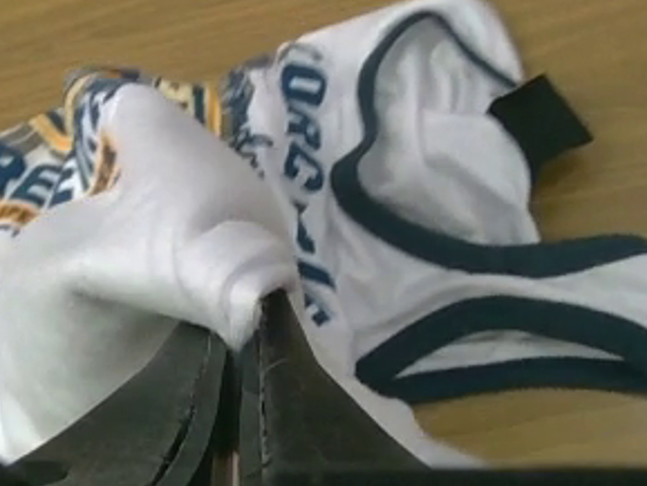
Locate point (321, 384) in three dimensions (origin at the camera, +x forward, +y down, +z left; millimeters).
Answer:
(100, 16, 0)

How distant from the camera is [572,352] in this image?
1.270ft

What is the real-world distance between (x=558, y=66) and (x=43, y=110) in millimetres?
302

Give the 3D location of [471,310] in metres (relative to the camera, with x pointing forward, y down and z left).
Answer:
(0.385, 0.028, -0.063)

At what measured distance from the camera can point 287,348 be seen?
11.2cm

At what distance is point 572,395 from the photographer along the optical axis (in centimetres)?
39.3

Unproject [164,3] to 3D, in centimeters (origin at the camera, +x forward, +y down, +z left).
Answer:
(52.6, -14.5, 9.7)

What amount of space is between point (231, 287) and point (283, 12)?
392 mm

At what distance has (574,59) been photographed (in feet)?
1.432

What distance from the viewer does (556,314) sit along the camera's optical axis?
38.2cm

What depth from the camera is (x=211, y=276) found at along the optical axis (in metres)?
0.118

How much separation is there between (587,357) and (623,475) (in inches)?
14.44

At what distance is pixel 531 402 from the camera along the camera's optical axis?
398 millimetres

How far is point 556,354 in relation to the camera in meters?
0.389

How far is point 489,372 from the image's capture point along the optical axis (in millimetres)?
395
